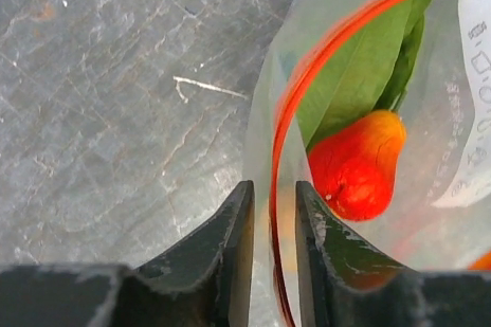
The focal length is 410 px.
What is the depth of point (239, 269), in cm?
9.3
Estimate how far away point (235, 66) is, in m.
0.37
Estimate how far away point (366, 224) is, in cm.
37.1
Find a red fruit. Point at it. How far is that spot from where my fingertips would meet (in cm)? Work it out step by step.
Where the fingertips would meet: at (272, 187), depth ≈ 14.9 cm
Red fruit: at (353, 163), depth ≈ 25.0 cm
Forward = object depth - fingertip depth = 25.0 - 14.9 = 10.1 cm
Right of the fingertips ≈ 4.7 cm
Down from the fingertips ≈ -0.1 cm
Straight-line distance = sqrt(forward^2 + right^2 + down^2) = sqrt(10.1^2 + 4.7^2 + (-0.1)^2) = 11.1 cm
